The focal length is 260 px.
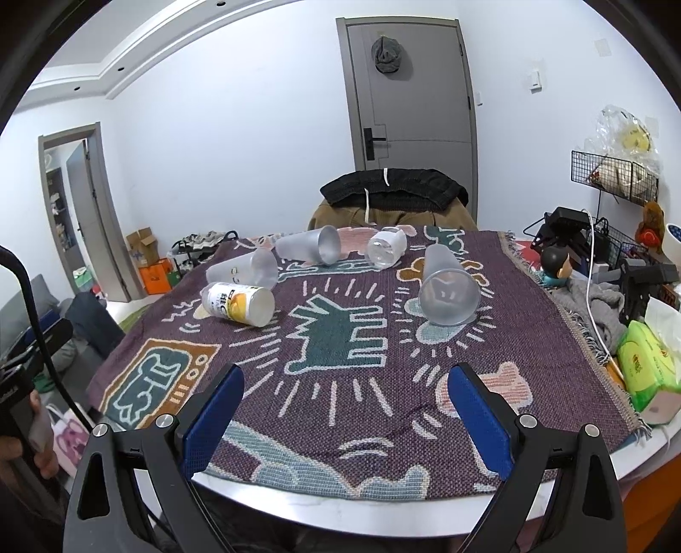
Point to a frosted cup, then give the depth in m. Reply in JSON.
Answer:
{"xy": [447, 286], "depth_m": 0.329}

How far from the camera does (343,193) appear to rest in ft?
2.775

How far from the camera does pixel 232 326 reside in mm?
413

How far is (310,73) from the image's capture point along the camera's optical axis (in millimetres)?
1350

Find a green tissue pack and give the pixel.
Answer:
(647, 366)

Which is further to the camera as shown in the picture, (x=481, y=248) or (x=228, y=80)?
(x=228, y=80)

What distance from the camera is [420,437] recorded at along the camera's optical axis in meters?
0.217

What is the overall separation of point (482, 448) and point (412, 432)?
17.2 centimetres

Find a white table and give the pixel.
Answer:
[383,517]

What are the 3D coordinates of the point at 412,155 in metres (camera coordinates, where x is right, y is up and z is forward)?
(0.472, 0.950, 1.606)

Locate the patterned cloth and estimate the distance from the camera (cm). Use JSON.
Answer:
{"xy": [341, 383], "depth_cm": 29.1}

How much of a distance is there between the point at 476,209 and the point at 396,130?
831 mm

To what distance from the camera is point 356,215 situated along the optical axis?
0.857 meters

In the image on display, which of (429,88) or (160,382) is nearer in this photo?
(160,382)

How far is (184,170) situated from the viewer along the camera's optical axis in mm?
1783

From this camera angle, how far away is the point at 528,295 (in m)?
0.373

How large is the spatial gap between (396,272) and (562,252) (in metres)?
0.333

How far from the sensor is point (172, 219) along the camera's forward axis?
2040mm

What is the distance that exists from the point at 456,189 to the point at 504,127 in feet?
2.883

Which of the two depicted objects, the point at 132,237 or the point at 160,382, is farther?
the point at 132,237

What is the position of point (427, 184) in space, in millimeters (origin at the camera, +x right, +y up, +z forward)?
(260, 339, 745)
